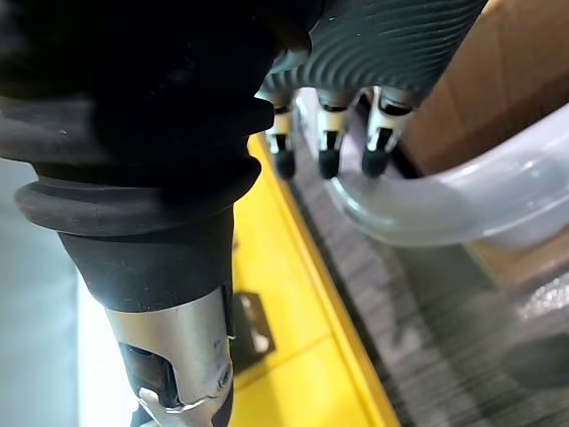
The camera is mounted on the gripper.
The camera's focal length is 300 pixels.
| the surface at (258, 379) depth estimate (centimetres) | 46 |
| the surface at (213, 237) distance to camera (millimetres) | 68 |
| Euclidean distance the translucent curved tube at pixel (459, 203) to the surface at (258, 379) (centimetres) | 43 |
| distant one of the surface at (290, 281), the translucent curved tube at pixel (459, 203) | surface at (290, 281) |
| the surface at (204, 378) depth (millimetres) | 82 |
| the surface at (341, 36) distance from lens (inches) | 3 |
